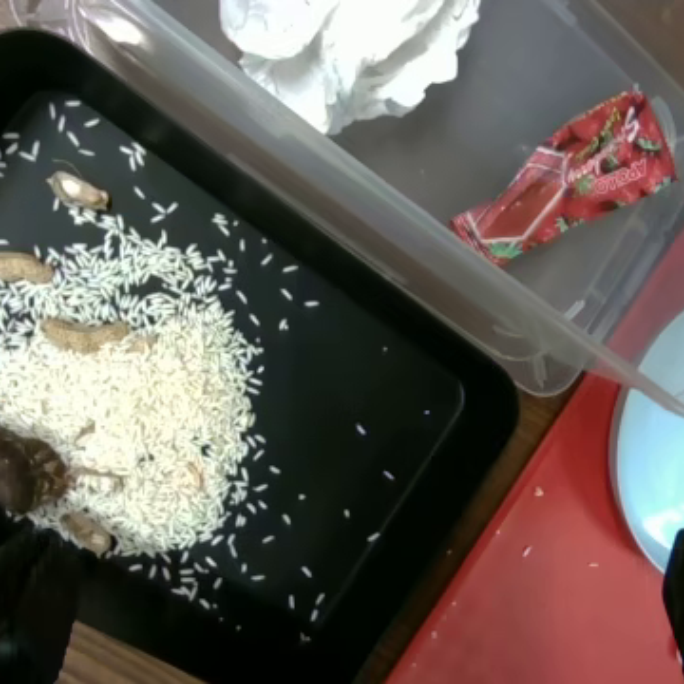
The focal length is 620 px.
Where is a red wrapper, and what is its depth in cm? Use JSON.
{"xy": [601, 164], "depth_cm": 31.9}
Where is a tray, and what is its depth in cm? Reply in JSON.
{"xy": [384, 399], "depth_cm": 31.5}
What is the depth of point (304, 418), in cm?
30.4
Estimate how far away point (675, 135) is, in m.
0.34
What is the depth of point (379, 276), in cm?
27.8
